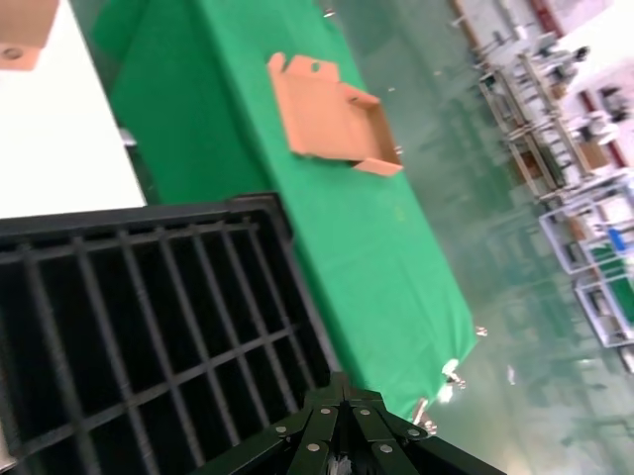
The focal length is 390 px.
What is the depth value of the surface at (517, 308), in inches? ~153 in.
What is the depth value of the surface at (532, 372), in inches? ~137 in.
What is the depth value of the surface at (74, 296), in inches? ~13 in.
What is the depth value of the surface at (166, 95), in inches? ~36 in.
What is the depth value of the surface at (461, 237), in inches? ~140 in.
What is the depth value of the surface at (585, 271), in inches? ~236 in.
